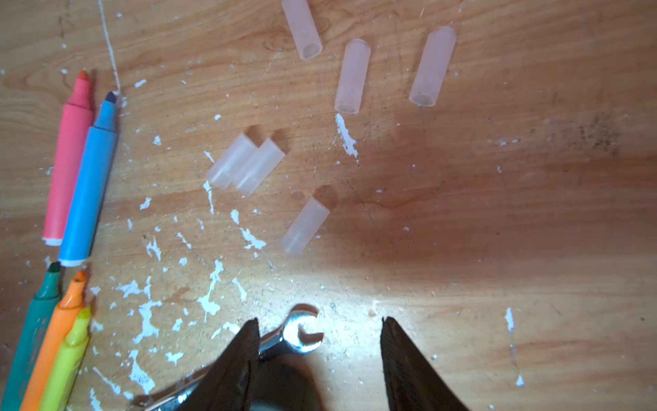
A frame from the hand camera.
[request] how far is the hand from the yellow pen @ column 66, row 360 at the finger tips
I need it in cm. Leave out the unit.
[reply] 21.0
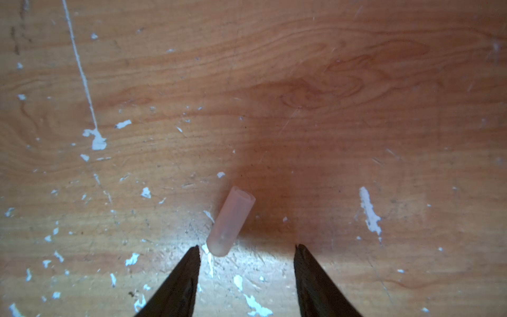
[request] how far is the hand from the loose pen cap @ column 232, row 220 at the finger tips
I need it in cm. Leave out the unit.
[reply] 1.9
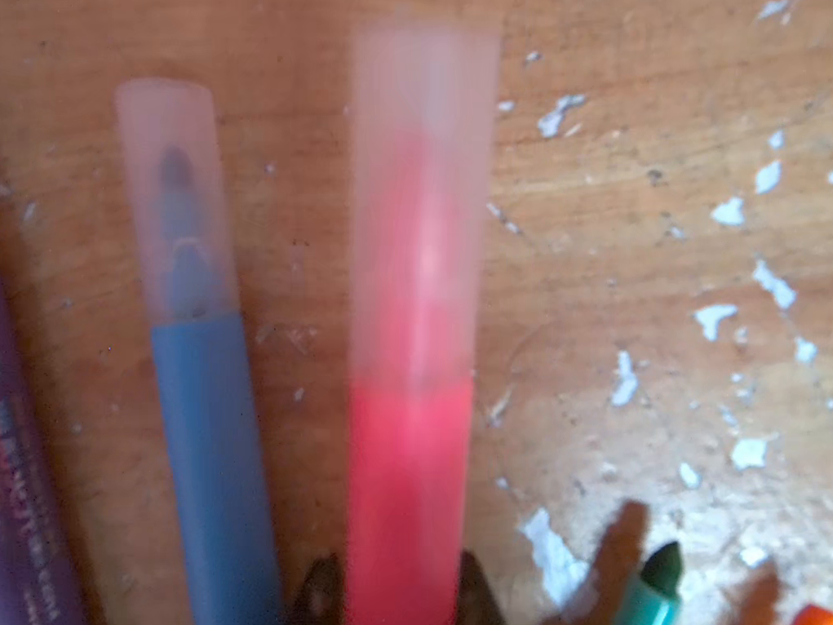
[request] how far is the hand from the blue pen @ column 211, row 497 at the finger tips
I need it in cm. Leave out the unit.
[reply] 3.2
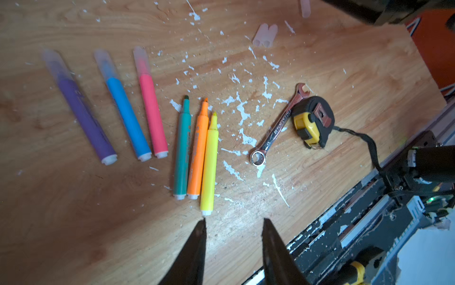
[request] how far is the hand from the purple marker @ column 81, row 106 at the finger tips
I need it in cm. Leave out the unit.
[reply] 20.1
